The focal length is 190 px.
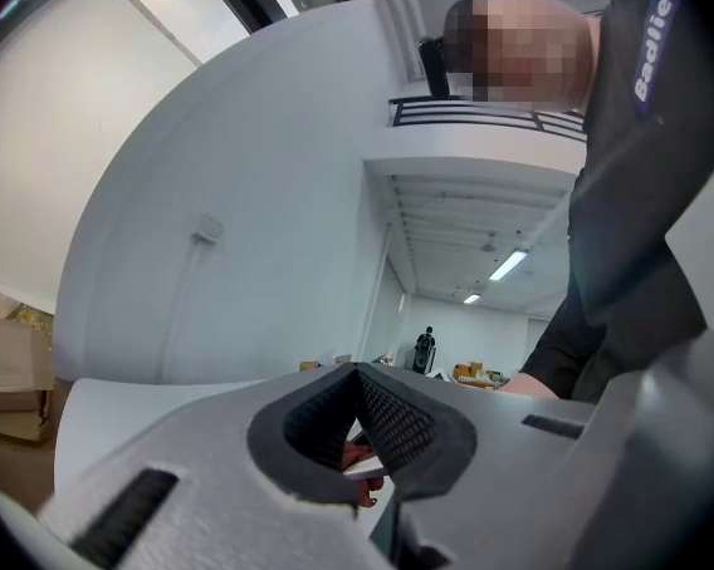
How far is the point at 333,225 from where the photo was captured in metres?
1.195

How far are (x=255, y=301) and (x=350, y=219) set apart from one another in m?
0.941

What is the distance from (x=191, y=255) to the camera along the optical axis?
480mm

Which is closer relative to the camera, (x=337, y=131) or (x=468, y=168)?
(x=337, y=131)

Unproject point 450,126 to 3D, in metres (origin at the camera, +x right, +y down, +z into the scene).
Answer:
(0.778, -1.286, 1.159)

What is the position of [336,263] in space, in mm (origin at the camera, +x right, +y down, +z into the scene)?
(-145, -153, 1309)

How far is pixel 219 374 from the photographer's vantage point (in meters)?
0.613

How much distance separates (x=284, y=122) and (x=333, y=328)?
4.331 feet

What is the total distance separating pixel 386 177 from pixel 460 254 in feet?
5.544

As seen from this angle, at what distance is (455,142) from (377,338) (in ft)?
8.778

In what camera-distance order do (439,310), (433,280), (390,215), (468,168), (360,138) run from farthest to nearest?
(439,310)
(433,280)
(390,215)
(360,138)
(468,168)

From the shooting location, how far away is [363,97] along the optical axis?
1.206m

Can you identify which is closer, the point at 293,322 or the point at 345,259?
the point at 293,322

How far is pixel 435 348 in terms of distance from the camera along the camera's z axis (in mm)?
3843

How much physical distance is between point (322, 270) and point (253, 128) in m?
0.830

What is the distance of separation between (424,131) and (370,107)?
593 millimetres

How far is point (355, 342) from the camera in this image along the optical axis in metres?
1.851

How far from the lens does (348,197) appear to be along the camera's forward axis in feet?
4.298

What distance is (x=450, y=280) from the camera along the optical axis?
11.462 feet

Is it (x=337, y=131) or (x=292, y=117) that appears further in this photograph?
(x=337, y=131)

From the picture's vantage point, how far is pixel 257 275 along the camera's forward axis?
735 millimetres

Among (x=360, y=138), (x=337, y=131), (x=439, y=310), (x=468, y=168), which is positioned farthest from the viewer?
(x=439, y=310)

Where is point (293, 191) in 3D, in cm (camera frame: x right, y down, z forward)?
(-30.8, -45.2, 82.6)
